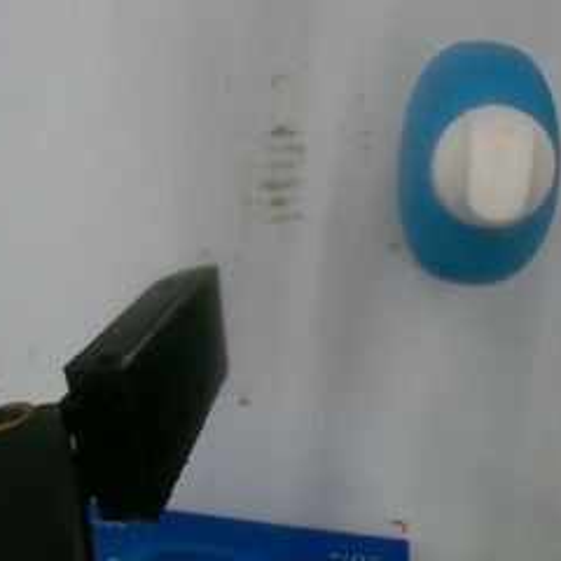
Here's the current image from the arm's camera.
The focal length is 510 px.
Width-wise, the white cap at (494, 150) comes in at 0.03 m.
